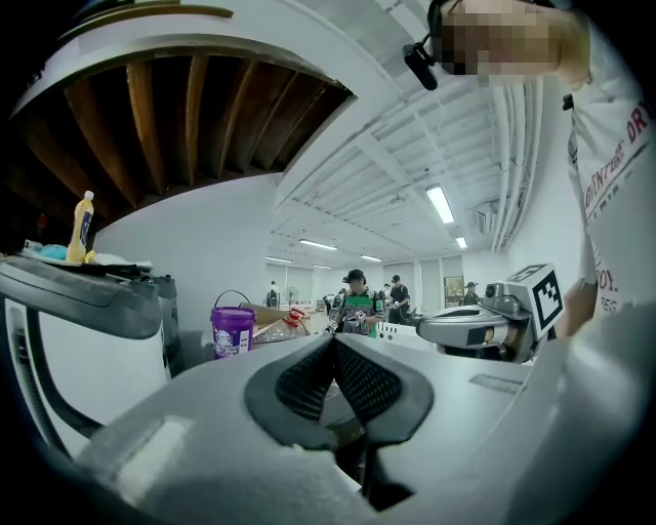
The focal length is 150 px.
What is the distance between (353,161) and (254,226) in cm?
138.5

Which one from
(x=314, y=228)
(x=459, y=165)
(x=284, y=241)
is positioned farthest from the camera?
(x=284, y=241)

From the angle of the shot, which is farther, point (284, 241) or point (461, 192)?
point (284, 241)

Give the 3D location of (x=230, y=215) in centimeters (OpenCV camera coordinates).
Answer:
(-99.7, -43.7, 137.2)

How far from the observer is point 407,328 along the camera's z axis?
262.8cm

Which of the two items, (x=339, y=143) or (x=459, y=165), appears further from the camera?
(x=459, y=165)

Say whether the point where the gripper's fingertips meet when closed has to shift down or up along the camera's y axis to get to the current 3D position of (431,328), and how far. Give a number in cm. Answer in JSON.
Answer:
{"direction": "down", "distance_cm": 2.7}

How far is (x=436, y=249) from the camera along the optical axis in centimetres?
443.8

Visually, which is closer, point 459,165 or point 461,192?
point 459,165

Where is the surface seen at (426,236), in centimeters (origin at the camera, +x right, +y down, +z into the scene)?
(258.2, -60.7, 368.9)

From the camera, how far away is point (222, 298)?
1289 mm

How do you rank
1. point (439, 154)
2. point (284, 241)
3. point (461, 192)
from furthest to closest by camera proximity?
point (284, 241), point (461, 192), point (439, 154)

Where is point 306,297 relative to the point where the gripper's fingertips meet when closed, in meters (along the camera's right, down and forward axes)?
(-0.832, 1.369, 5.443)

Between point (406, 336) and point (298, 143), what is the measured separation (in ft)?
10.466

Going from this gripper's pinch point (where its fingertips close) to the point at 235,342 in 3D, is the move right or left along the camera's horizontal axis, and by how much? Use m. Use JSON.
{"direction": "left", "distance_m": 0.318}

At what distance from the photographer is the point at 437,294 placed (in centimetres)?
453.1

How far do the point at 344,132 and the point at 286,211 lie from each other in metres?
2.108

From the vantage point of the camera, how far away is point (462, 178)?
5.216 ft

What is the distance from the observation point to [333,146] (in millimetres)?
1241

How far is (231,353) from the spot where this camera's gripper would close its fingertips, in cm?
52.1

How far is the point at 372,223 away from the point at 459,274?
12.084ft

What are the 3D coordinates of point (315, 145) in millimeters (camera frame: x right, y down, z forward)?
(-130, -1043, 1222)

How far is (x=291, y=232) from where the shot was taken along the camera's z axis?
400.8 centimetres

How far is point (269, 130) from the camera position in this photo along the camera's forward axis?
1063 mm

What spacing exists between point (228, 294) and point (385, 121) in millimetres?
2045

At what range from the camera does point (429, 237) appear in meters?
3.707

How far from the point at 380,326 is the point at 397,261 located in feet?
9.972
